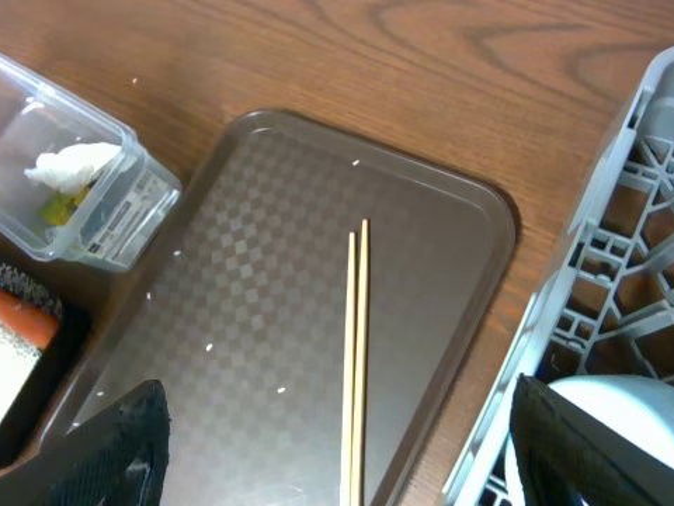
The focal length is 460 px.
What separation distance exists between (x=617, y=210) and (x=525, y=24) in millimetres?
202

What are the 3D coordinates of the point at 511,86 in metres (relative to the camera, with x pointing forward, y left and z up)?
(0.408, -0.159, 0.151)

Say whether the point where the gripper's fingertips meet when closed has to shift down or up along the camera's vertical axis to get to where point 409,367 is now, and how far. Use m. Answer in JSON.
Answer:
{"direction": "down", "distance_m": 0.055}

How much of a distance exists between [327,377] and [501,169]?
0.749 feet

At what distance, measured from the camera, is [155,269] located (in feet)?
1.470

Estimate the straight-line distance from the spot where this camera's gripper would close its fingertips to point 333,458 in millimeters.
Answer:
286

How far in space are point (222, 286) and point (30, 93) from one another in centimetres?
38.8

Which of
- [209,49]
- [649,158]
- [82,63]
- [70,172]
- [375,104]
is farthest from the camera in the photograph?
[82,63]

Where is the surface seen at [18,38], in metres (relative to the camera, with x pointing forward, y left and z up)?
(0.631, 0.440, 0.297)

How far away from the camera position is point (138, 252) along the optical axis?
17.78 inches

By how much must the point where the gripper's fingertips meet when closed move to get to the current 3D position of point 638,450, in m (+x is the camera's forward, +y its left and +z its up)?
(-0.031, -0.042, 0.006)

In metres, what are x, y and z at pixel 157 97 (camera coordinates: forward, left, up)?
(0.523, 0.205, 0.178)

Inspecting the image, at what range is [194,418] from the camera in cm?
39.3

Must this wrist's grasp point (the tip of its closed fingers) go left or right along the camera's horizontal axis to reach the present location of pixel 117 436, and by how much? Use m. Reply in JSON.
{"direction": "left", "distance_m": 0.036}

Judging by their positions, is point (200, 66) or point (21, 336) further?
point (200, 66)

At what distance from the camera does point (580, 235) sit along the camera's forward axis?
0.260 metres

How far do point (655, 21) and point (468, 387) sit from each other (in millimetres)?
355

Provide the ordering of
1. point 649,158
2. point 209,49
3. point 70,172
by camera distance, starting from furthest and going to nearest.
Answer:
1. point 209,49
2. point 70,172
3. point 649,158

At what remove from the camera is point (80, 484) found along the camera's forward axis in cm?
6.3

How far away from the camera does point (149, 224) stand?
17.49 inches

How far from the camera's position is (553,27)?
41.4 cm

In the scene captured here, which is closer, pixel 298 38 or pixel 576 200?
pixel 576 200

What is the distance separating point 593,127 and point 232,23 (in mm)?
403

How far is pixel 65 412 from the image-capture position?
0.427 metres

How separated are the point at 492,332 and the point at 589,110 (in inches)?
8.21

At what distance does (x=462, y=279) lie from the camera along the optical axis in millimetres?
366

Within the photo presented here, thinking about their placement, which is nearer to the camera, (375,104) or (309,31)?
(375,104)
